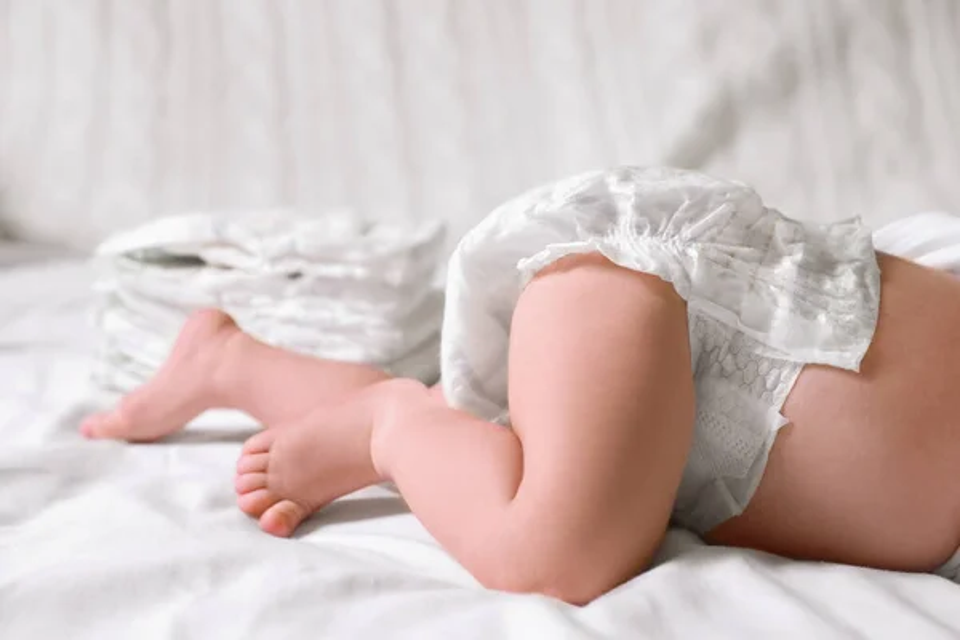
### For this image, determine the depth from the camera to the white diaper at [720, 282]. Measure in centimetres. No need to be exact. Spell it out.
Eighty-five centimetres.

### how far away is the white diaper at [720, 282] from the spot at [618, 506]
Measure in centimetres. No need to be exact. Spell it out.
Fourteen centimetres.

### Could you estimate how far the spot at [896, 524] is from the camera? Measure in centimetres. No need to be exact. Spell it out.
Eighty-four centimetres.

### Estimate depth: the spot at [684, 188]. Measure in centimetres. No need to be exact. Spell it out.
Eighty-seven centimetres.

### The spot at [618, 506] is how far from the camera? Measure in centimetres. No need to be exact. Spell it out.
Seventy-nine centimetres.

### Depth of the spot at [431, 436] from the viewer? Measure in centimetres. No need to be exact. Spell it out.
Eighty-six centimetres.

